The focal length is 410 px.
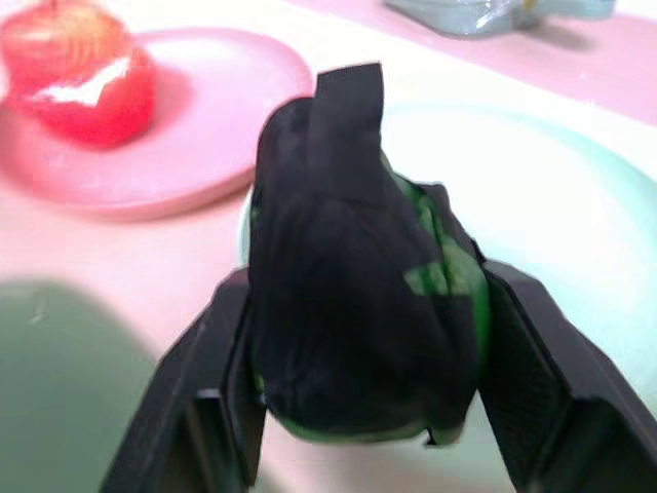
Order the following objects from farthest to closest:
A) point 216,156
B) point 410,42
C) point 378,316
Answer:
point 410,42, point 216,156, point 378,316

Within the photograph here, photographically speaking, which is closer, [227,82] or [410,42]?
[227,82]

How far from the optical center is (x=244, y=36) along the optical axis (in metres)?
0.30

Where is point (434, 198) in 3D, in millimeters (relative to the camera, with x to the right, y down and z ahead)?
(23, -10, 82)

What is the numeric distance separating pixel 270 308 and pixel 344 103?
0.142ft

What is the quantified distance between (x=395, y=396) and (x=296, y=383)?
0.02m

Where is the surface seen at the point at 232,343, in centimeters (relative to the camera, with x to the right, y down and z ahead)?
(-1.5, 1.6, 6.6)

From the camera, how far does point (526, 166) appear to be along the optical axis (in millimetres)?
218

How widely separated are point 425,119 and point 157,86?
188 mm

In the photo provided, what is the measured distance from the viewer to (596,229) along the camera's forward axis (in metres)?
0.19

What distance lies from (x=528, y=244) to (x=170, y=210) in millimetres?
175

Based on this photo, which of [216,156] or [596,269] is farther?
[216,156]

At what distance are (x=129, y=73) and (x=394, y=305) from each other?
0.775 feet

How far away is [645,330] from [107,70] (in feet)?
0.92

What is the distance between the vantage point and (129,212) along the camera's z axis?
202 millimetres

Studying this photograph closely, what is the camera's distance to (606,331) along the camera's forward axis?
0.508 ft

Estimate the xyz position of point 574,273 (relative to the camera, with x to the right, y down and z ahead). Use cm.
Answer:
(10.9, 1.2, 17.4)

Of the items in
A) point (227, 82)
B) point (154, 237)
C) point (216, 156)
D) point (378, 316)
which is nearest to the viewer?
point (378, 316)

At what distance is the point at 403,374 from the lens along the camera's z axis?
62mm

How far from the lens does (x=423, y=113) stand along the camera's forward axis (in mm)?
243

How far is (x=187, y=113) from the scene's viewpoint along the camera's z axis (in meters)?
0.27

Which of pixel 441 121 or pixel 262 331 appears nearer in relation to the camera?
pixel 262 331

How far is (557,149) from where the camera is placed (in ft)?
0.71
